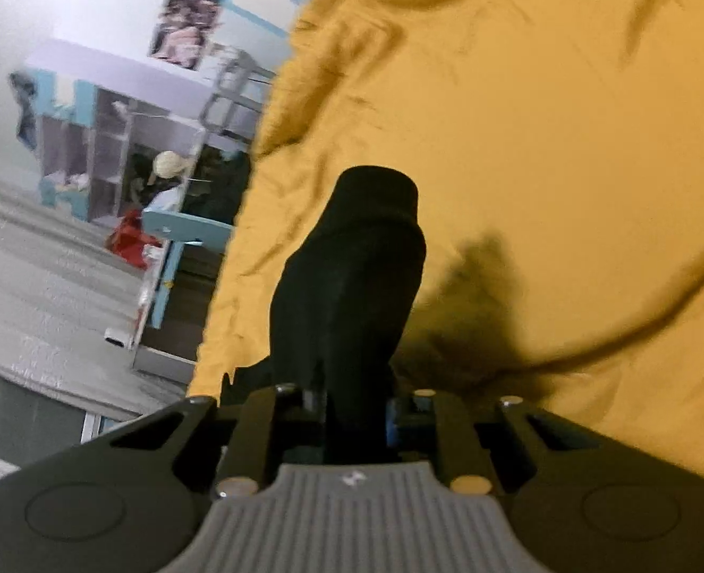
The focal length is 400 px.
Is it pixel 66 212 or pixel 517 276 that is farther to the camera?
pixel 66 212

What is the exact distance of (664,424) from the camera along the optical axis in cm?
10.4

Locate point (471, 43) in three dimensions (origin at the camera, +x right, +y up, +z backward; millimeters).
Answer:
(110, 224, -308)

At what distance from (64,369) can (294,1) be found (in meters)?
2.480

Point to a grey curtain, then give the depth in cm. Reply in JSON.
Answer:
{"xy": [15, 293], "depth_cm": 197.8}

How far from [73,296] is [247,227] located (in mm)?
2258

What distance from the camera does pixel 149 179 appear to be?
2.468 meters

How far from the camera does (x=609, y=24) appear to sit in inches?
6.57

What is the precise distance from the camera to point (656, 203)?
130mm

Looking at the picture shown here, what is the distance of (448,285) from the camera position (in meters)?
0.241

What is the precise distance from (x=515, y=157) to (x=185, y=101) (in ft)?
6.762

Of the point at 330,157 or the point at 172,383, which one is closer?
the point at 330,157

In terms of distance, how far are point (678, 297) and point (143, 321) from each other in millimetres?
2246

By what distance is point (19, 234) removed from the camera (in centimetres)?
211.9

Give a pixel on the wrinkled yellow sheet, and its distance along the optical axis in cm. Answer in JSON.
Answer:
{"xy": [573, 133], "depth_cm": 18.4}

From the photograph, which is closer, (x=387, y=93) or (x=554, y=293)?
(x=554, y=293)

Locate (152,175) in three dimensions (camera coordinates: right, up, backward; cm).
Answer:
(-128.8, 71.2, -227.8)

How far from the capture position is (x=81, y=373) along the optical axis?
6.858 feet

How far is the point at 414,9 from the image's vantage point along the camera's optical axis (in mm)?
421
